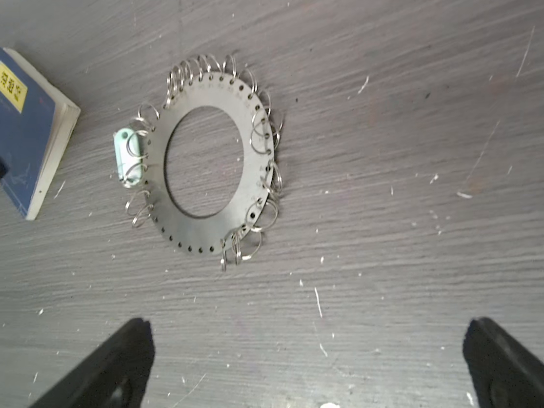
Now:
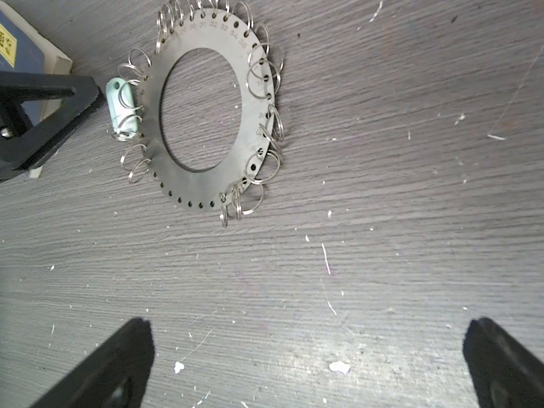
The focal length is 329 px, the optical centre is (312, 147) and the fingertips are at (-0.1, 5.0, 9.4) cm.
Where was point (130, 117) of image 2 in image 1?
[136, 165]
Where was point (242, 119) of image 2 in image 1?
[243, 171]
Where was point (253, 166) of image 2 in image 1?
[252, 214]
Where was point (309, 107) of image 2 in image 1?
[305, 163]
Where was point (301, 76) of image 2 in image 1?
[298, 136]
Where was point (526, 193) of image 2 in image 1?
[490, 244]
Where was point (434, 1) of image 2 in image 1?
[411, 80]
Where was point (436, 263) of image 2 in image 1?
[416, 306]
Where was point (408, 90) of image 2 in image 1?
[390, 152]
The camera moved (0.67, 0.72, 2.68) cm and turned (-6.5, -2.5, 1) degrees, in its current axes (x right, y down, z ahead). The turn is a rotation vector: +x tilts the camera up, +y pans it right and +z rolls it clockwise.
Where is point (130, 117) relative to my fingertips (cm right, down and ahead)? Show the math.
Same point in image 1: (136, 165)
Lens distortion: small
Without the rotation = (136, 165) rotated by (6.5, 2.5, -1) degrees = (154, 131)
Disparity in x = 154 - 130 = 24 px
Pixels from centre = 154 - 312 = -158 px
Depth = (focal length · move right - pixels from centre · move ahead) / disparity = (329 · 0.67 - (-158) · 2.68) / 24 = (220.43 - (-423.44)) / 24 = 643.87 / 24 = 26.8 cm
Right of the camera = (x - centre x) · depth / focal length = (130 - 312) · 26.8 / 329 = -14.8 cm
Down from the camera = (y - centre y) · depth / focal length = (117 - 147) · 26.8 / 329 = -2.4 cm
From the fingertips = (right, down, depth) - fingertips = (-14.8, -2.4, 26.8) - (-0.1, 5.0, 9.4) = (-14.7, -7.4, 17.4) cm
Would the fingertips close on that exact spot? no
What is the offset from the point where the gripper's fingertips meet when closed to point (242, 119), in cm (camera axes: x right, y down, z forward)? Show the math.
Same point in image 1: (243, 171)
Lens distortion: small
Without the rotation = (243, 171) rotated by (6.5, 2.5, -1) degrees = (258, 135)
Disparity in x = 258 - 242 = 16 px
Pixels from centre = 258 - 312 = -54 px
Depth = (focal length · move right - pixels from centre · move ahead) / disparity = (329 · 0.67 - (-54) · 2.68) / 16 = (220.43 - (-144.72)) / 16 = 365.15 / 16 = 22.8 cm
Right of the camera = (x - centre x) · depth / focal length = (242 - 312) · 22.8 / 329 = -4.9 cm
Down from the camera = (y - centre y) · depth / focal length = (119 - 147) · 22.8 / 329 = -1.9 cm
From the fingertips = (right, down, depth) - fingertips = (-4.9, -1.9, 22.8) - (-0.1, 5.0, 9.4) = (-4.8, -6.9, 13.4) cm
Would the fingertips close on that exact spot? no
